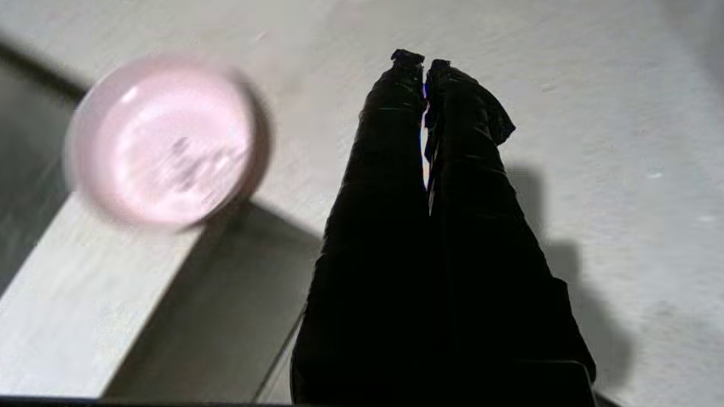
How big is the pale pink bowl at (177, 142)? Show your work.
True size ≈ 12.5 cm
Opposite edges: (69, 127), (253, 153)
Size in the image = √((253 - 69)² + (153 - 127)²) = 186 px
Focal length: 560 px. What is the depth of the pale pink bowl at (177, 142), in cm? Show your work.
Depth = focal length × true size / size in the image = 560 × 12.5 / 186 = 37.6 cm
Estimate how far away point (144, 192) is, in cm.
37.0
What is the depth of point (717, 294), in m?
0.328
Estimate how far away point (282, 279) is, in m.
0.367
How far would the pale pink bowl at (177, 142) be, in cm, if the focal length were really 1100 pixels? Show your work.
Depth = focal length × true size / size in the image = 1100 × 12.5 / 186 = 73.9 cm
